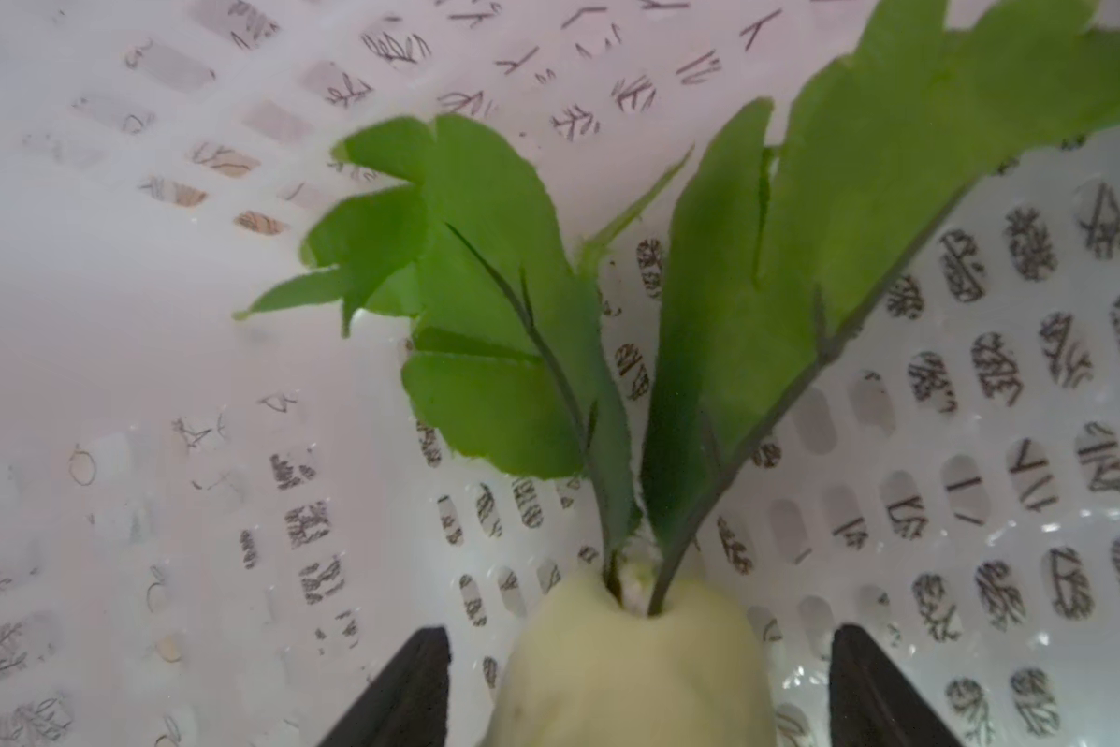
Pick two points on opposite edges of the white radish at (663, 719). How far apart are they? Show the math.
Physical size ~ 4.1 cm
Endpoints: (490, 719), (775, 719)
Apparent size = 775 - 490 = 285 px
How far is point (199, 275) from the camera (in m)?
0.107
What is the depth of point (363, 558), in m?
0.128
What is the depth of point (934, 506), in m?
0.103
